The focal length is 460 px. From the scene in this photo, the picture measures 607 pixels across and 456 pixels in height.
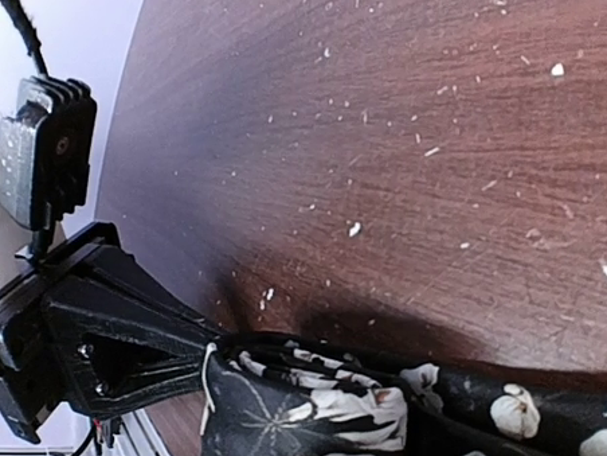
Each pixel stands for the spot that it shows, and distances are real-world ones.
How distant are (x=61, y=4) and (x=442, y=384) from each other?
65.1 centimetres

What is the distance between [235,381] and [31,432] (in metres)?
0.133

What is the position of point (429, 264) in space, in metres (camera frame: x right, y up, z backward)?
(0.031, -0.009, -0.110)

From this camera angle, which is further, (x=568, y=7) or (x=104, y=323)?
(x=104, y=323)

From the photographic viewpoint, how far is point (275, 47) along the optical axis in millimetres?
193

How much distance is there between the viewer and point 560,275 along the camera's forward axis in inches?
3.17

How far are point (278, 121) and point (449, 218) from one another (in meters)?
0.096

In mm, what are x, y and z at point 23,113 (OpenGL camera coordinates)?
(-99, 40, -136)

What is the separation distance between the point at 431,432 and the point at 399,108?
8.6 centimetres

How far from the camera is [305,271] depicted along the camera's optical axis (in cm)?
15.2

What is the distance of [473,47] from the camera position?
0.105 meters

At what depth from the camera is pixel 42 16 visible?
0.505m

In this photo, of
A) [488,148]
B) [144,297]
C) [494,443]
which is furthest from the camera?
[144,297]

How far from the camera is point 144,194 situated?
34.3cm

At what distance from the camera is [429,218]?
0.111 meters

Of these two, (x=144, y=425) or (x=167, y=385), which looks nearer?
(x=167, y=385)

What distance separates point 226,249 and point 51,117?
9.6 centimetres

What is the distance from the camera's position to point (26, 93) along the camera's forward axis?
0.140 metres

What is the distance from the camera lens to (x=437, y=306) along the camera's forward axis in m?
0.106

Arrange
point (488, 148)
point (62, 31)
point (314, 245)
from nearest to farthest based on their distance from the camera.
point (488, 148)
point (314, 245)
point (62, 31)

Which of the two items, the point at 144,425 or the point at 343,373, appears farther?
the point at 144,425

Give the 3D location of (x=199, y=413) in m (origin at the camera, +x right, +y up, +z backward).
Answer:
(-0.055, -0.094, -0.216)

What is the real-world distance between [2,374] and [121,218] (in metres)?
0.267
